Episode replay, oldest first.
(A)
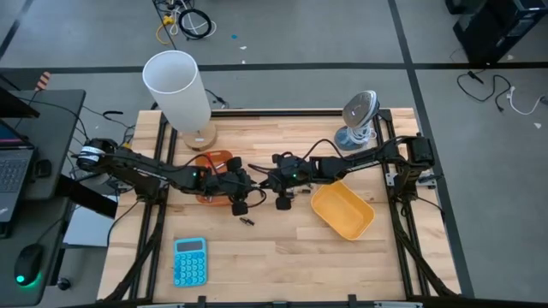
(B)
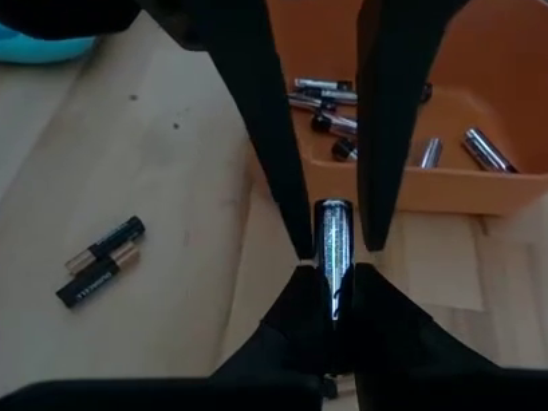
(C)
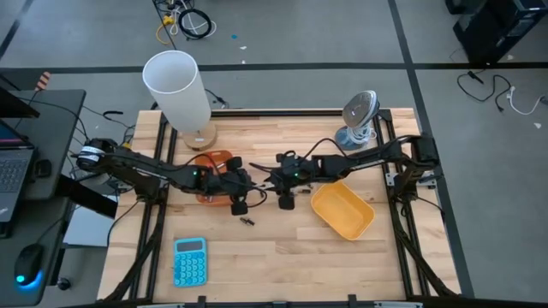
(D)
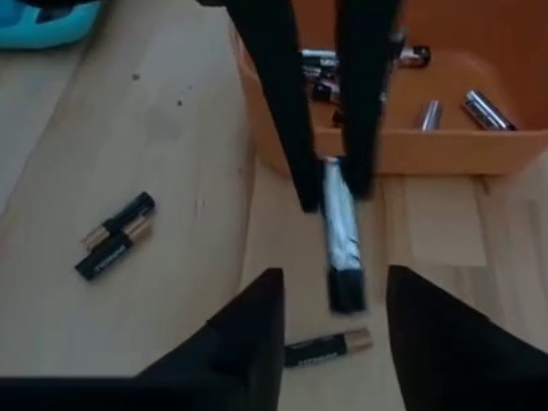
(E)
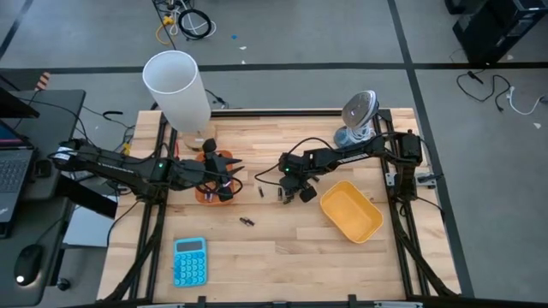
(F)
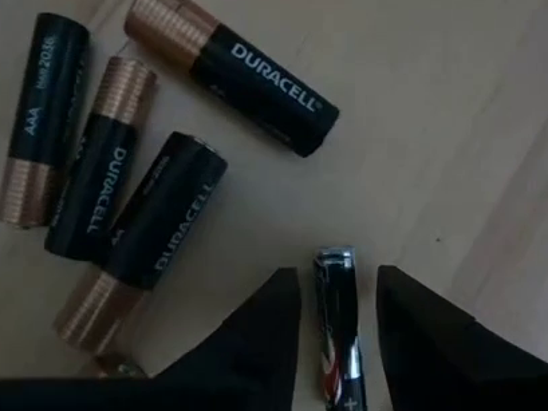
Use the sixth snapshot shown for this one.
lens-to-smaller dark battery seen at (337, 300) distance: 0.103 metres
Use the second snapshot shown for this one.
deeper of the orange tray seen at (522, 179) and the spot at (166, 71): the spot at (166, 71)
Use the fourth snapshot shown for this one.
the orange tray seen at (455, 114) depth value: 0.298 metres
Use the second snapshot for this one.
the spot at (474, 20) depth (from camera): 0.295 metres
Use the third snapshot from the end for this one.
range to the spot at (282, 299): 0.092 metres
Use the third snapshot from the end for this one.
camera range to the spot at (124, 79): 0.308 metres
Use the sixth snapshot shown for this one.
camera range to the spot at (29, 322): 0.095 metres
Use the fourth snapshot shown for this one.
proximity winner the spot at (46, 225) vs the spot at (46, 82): the spot at (46, 225)
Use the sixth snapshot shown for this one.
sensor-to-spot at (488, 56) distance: 0.116 metres
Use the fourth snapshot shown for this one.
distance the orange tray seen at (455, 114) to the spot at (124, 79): 0.232 metres
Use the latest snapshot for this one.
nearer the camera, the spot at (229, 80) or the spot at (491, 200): the spot at (229, 80)
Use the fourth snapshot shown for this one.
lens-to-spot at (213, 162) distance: 0.270 metres
